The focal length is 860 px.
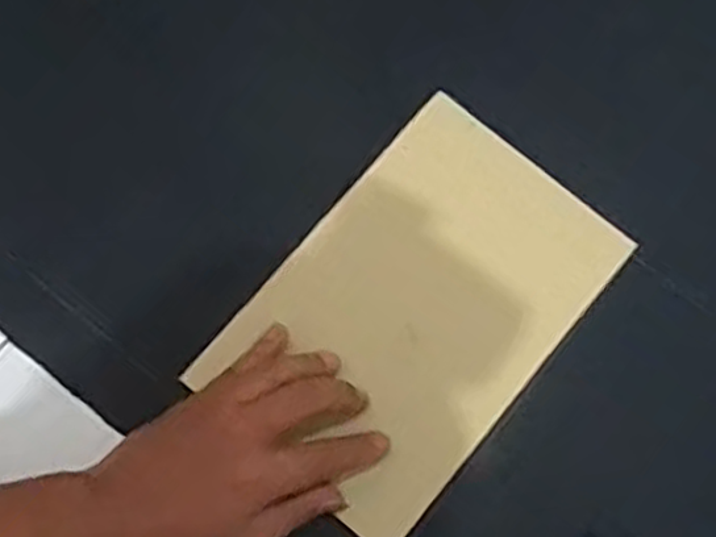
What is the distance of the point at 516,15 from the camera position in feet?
2.04

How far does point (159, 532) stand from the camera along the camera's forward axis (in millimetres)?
406

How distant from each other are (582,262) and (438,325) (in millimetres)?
92

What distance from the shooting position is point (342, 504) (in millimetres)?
466

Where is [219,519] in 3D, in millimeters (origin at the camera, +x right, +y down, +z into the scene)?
(-67, 122, 422)

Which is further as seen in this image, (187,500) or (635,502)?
(635,502)

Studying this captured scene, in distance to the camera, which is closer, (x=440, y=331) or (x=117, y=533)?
(x=117, y=533)

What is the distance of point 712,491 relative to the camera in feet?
1.58

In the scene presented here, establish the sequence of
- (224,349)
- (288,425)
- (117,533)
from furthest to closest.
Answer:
1. (224,349)
2. (288,425)
3. (117,533)

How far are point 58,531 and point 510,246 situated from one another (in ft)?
0.93

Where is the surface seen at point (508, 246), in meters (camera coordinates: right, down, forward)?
(0.089, -0.013, 0.507)

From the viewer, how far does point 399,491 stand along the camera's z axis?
0.47 m

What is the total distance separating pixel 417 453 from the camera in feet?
1.56

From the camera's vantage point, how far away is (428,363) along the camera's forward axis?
0.49 meters

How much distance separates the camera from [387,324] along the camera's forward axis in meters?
0.49

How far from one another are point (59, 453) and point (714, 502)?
0.36 m

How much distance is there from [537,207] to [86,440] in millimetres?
291

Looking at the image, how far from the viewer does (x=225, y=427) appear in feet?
1.42

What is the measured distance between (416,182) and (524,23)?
192mm

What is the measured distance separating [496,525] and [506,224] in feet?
0.56

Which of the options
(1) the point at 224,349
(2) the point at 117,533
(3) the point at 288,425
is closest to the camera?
(2) the point at 117,533

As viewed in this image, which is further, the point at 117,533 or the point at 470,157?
the point at 470,157

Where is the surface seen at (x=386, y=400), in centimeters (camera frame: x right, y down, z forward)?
(1.6, 7.4, 48.3)
